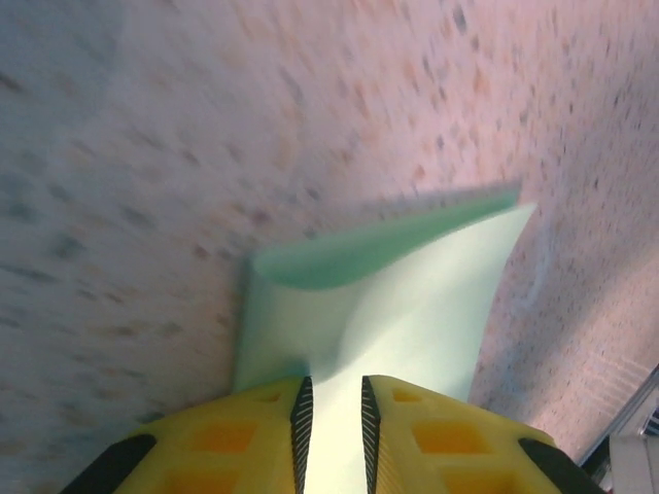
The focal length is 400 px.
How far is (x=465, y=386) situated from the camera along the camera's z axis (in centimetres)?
15.0

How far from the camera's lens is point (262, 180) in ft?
0.22

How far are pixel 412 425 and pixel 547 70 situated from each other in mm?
101

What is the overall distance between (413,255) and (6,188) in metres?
0.08

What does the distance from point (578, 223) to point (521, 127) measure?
0.07 meters

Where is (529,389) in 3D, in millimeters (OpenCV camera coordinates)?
(100, 72, 199)

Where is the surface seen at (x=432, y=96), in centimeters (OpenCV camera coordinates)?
(2.2, -3.2, 8.6)

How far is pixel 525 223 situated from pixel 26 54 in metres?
0.13

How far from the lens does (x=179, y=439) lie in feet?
0.20

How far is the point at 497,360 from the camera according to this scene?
0.16 metres

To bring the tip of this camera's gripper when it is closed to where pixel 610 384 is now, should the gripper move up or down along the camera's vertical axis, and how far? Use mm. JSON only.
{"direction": "down", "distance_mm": 80}

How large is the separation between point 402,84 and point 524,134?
5.4cm

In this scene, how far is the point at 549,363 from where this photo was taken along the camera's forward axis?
0.672ft

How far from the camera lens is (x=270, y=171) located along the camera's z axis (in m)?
0.07

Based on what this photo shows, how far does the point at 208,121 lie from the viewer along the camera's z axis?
0.06 m

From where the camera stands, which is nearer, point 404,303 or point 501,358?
point 404,303

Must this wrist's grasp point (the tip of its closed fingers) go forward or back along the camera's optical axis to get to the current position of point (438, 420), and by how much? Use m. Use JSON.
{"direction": "back", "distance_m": 0.025}

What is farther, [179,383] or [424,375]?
[424,375]

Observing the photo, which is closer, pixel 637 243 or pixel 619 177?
pixel 619 177

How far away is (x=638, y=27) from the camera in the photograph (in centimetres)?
13.4

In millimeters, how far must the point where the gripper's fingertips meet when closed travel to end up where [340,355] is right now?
9

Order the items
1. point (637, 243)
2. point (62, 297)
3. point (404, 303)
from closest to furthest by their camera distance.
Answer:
point (62, 297) < point (404, 303) < point (637, 243)

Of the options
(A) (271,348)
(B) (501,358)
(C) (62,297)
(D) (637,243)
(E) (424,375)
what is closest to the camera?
(C) (62,297)

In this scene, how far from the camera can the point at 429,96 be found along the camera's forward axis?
0.280ft

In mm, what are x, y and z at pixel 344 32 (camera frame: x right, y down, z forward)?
(3, -36, 68)

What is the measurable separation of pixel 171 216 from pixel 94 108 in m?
0.02

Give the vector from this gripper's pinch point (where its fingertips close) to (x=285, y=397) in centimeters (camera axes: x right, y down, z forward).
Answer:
(-1.0, -0.6, -1.7)
